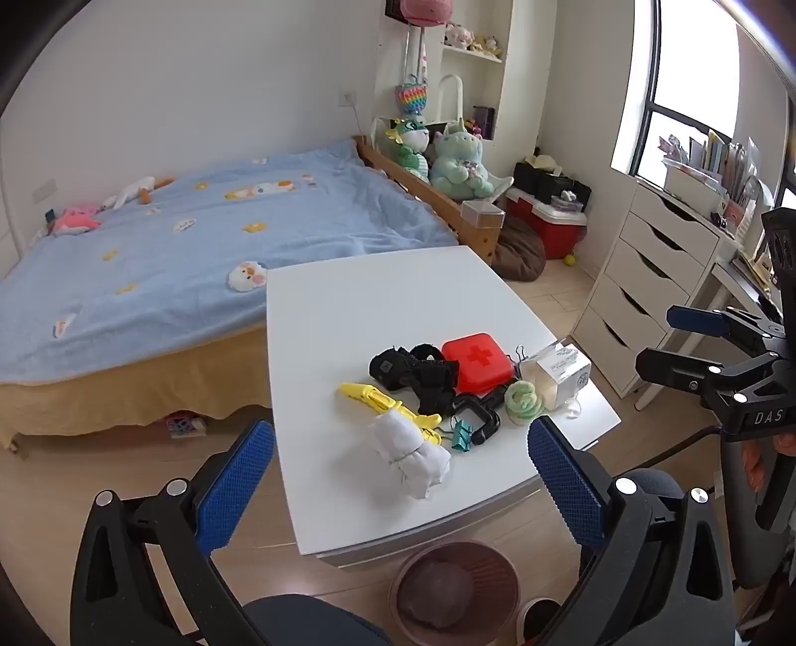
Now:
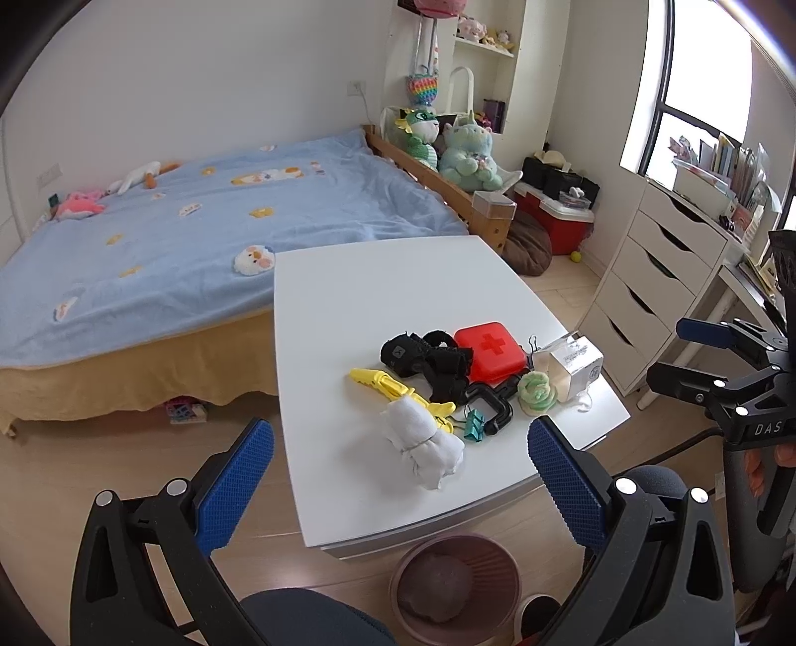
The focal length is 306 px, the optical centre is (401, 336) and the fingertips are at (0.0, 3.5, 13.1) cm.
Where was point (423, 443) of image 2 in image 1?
[409, 454]
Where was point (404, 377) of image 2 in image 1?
[392, 391]
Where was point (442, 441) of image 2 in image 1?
[428, 452]
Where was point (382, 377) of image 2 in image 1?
[371, 392]
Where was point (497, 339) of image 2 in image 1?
[484, 350]
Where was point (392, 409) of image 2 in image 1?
[380, 422]
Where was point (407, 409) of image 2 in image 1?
[394, 422]
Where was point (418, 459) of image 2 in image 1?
[405, 470]
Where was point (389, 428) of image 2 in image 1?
[377, 440]
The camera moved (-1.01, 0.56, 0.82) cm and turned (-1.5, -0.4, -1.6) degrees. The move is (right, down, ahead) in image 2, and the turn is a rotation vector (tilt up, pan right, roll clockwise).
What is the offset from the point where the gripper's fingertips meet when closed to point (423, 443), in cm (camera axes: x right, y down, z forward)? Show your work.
Same point in image 1: (409, 454)
Lens distortion: small
With the camera's turn undone = (409, 454) rotated by (1.5, 0.4, 1.6) degrees = (408, 445)
Shift in x = 408 - 423 = -15 px
Pixels from centre = 408 - 401 = 7 px
Depth = (focal length * move right - pixels from centre * move ahead) / shift = (306 * (-1.01) - 7 * 0.82) / (-15) = (-309.06 - 5.74) / (-15) = -314.8 / (-15) = 21.0 cm
Right of the camera ~ 1.5 cm
Down from the camera ~ 7.6 cm
Offset = (right, down, depth) - fingertips = (1.5, 7.6, 21.0) - (0.0, 3.5, 13.1) = (1.5, 4.1, 7.9) cm
Between the fingers? no
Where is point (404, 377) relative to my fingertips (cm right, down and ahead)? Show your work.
Same point in image 1: (392, 391)
Lens distortion: small
With the camera's turn undone = (392, 391) rotated by (1.5, 0.4, 1.6) degrees = (393, 383)
Shift in x = 393 - 404 = -11 px
Pixels from centre = 393 - 401 = -8 px
Depth = (focal length * move right - pixels from centre * move ahead) / shift = (306 * (-1.01) - (-8) * 0.82) / (-11) = (-309.06 - (-6.56)) / (-11) = -302.5 / (-11) = 27.5 cm
Right of the camera = (x - centre x) * depth / focal length = (404 - 401) * 27.5 / 306 = 0.3 cm
Down from the camera = (y - centre y) * depth / focal length = (377 - 336) * 27.5 / 306 = 3.7 cm
Offset = (right, down, depth) - fingertips = (0.3, 3.7, 27.5) - (0.0, 3.5, 13.1) = (0.3, 0.2, 14.4) cm
Between the fingers? no
